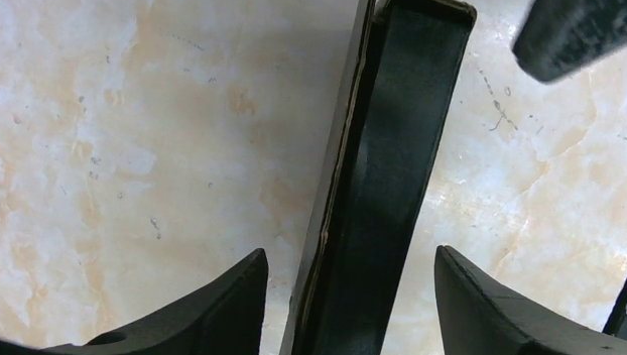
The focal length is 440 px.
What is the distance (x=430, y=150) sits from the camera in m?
0.126

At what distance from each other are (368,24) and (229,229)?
12.8 centimetres

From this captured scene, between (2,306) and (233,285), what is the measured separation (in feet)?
0.606

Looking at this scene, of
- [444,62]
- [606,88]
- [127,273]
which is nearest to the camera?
[444,62]

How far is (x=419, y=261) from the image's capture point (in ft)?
0.684

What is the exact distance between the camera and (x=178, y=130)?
209mm

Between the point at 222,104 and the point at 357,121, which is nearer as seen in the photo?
the point at 357,121

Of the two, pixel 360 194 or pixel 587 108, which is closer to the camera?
pixel 360 194

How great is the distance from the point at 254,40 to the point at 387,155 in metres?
0.106

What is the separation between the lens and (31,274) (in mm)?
224

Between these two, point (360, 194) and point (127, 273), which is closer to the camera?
point (360, 194)

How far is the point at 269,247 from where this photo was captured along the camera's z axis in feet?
0.699

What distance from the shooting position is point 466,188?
202 millimetres

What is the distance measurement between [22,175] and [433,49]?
0.653ft

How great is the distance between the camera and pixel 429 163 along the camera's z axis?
12.6cm

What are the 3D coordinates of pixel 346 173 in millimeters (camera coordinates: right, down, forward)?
(10, -1, 125)

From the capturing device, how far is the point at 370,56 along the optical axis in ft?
0.399

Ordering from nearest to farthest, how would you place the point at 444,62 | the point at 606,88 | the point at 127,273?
the point at 444,62
the point at 606,88
the point at 127,273

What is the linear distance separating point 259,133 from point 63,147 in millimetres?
92

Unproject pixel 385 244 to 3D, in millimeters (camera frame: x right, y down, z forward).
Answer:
(22, 20, 128)

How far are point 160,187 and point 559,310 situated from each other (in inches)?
8.13

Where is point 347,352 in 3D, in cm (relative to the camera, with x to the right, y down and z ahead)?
(1.1, 5.5, 13.3)

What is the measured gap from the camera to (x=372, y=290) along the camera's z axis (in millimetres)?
130
